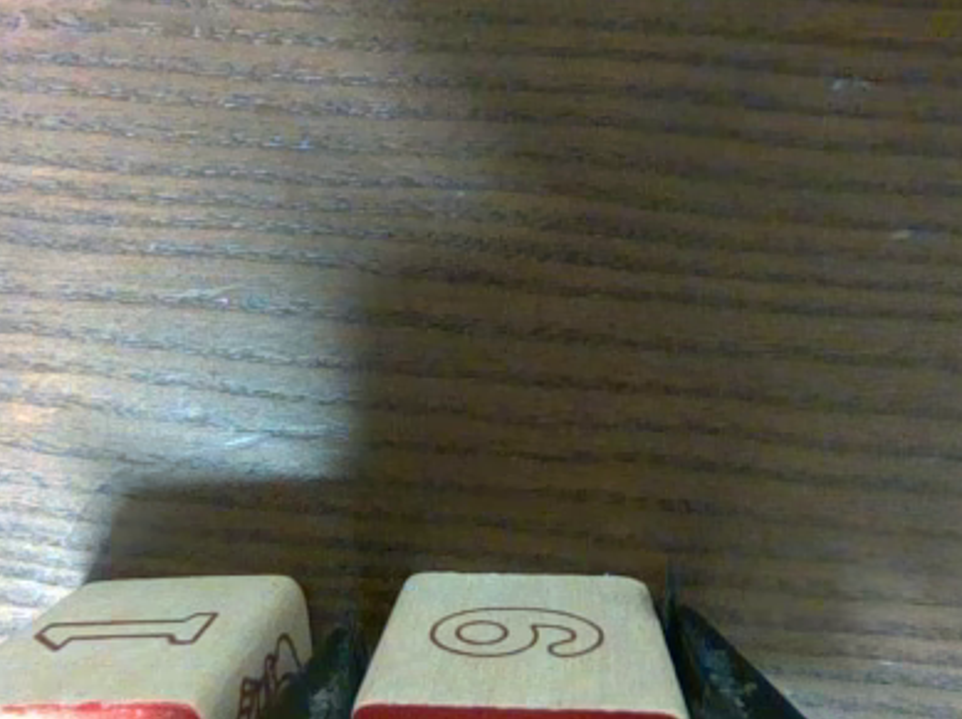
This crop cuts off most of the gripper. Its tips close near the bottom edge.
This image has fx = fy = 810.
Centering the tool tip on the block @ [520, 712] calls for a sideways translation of 0.2cm to the right.
